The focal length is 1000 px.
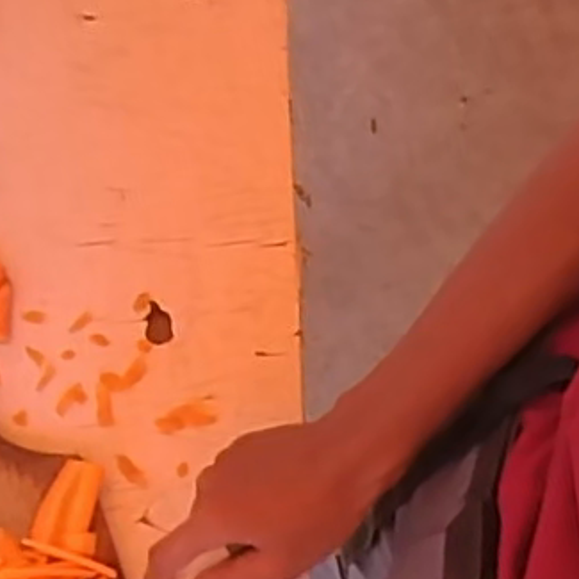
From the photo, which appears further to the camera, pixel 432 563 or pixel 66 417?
pixel 66 417

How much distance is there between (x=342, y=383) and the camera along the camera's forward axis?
1421 mm

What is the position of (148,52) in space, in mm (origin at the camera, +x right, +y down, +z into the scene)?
(-109, -182, 777)

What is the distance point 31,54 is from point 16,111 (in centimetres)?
5.4

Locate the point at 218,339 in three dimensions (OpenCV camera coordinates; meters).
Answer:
(-0.049, 0.034, 0.683)

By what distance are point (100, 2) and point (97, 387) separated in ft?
1.027

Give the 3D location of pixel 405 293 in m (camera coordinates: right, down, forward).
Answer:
(0.168, 0.006, 1.489)

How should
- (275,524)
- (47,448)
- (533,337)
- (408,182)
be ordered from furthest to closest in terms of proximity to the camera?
(408,182) → (47,448) → (275,524) → (533,337)

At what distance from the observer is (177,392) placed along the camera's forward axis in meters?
0.668

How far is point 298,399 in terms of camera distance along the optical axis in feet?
2.188

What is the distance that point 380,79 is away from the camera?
5.354 feet

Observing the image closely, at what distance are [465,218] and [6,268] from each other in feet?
3.160

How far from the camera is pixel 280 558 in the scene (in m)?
0.508

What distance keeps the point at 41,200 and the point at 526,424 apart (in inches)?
16.25

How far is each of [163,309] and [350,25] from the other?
3.565 ft

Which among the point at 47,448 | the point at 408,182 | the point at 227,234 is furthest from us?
the point at 408,182

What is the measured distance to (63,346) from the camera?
26.54 inches

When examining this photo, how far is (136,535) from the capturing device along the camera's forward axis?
627 mm

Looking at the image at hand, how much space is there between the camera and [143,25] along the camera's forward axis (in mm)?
785

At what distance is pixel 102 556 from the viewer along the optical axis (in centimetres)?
60.4

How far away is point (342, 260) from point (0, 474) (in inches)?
36.91

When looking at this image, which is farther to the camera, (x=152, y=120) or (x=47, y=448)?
(x=152, y=120)

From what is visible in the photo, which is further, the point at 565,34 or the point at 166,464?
the point at 565,34
